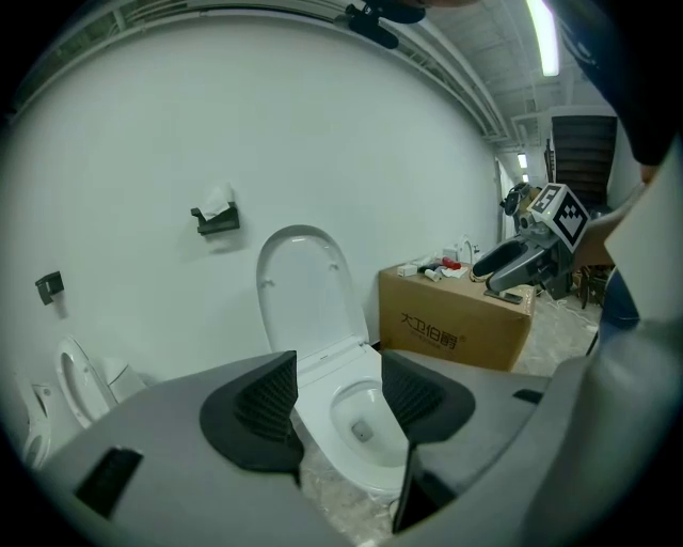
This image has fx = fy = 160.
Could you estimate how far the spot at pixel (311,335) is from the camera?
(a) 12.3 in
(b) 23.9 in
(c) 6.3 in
b
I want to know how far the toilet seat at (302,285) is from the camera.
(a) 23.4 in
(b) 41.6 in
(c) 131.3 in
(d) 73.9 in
a
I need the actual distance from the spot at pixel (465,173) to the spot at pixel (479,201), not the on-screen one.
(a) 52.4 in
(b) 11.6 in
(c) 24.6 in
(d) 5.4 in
c
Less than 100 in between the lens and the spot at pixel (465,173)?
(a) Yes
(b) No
a
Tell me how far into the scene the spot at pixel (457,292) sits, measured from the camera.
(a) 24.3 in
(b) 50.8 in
a
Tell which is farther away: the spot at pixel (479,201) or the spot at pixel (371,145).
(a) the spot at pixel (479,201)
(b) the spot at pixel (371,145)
a
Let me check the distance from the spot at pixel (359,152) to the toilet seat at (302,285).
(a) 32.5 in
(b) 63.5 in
a
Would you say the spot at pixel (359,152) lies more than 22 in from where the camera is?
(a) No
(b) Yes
b
